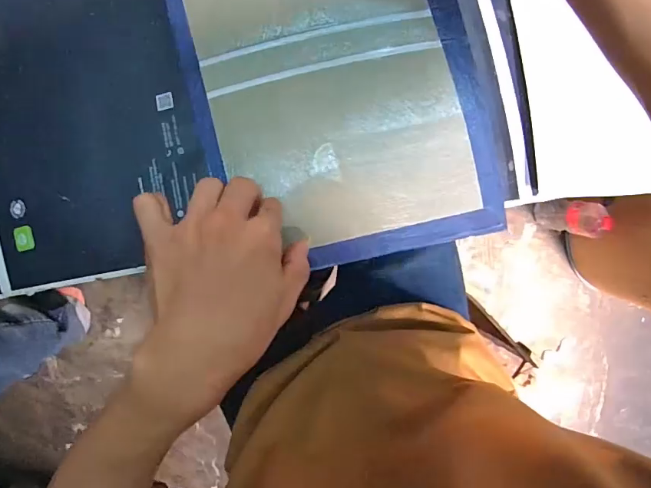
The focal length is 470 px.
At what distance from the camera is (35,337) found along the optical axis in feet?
2.94

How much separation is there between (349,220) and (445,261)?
24.2 centimetres

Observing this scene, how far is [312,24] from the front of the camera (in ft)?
1.07

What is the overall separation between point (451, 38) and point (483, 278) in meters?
1.07

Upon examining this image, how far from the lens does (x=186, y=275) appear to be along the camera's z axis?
0.24 meters

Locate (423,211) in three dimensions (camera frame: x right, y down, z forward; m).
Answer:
(0.072, -0.024, 0.339)

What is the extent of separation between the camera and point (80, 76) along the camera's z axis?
1.361 ft

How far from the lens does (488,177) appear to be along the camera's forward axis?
34.2cm

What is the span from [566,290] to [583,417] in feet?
1.80

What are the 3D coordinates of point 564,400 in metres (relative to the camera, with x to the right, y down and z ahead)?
(0.867, 0.535, 1.449)

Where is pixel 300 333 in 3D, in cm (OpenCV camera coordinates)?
(-2.6, 9.6, 50.3)

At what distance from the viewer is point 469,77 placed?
1.109ft

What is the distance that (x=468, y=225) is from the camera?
348 mm

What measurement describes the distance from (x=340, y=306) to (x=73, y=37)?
0.41 meters

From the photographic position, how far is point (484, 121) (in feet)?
1.12

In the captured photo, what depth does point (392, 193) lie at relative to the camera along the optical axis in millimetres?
336
